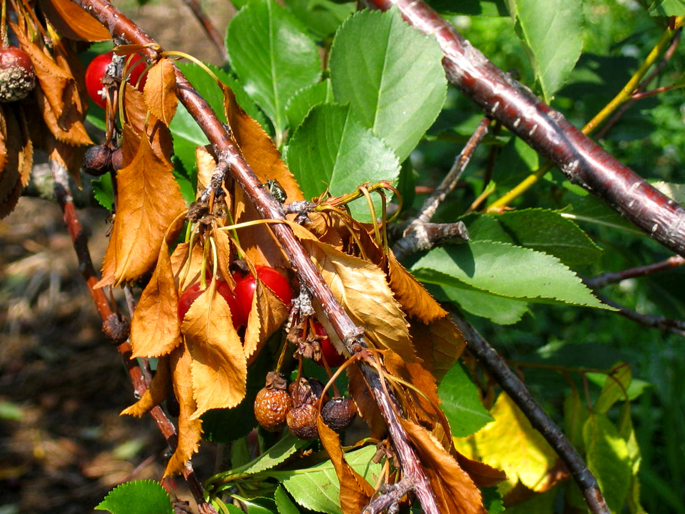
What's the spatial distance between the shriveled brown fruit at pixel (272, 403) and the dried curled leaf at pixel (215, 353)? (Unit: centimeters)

2.1 cm.

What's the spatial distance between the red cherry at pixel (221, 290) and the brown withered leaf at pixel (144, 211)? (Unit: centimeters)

2.9 cm.

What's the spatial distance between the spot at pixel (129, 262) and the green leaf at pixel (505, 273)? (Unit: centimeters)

12.3 cm.

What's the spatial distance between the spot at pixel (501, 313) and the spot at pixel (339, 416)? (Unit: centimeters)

11.1 cm.

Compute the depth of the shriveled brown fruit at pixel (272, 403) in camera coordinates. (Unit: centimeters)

27.8 cm.

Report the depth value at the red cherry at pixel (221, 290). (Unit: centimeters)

28.2 cm.

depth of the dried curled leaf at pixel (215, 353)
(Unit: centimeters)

27.1 cm.

